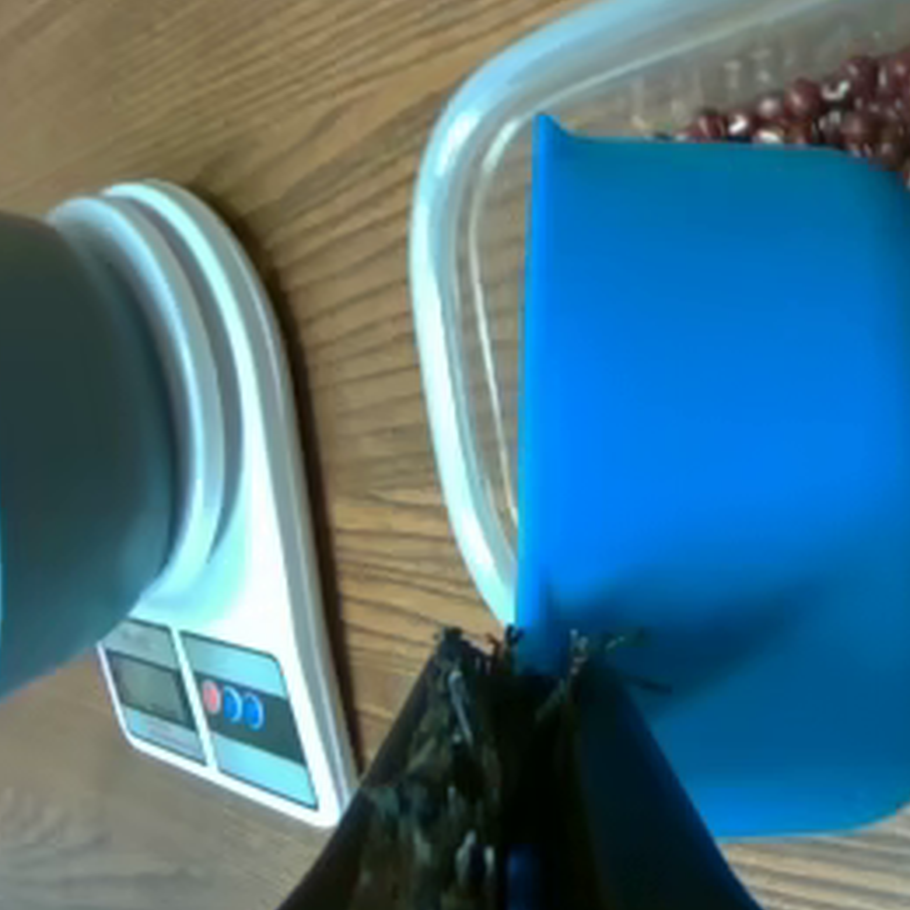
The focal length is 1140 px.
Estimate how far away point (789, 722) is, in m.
0.104
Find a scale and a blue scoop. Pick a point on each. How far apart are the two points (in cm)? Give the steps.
Scale: pixel (215, 663), depth ≈ 39.7 cm
Blue scoop: pixel (757, 383), depth ≈ 11.1 cm
Difference in the image plane ≈ 18.3 cm
Depth difference = 39.7 − 11.1 = 28.6 cm
Distance = √(difference in the image plane² + depth difference²) = √(18.3² + 28.6²) = 34.0 cm
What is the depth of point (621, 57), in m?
0.183
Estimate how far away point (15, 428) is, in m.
0.302
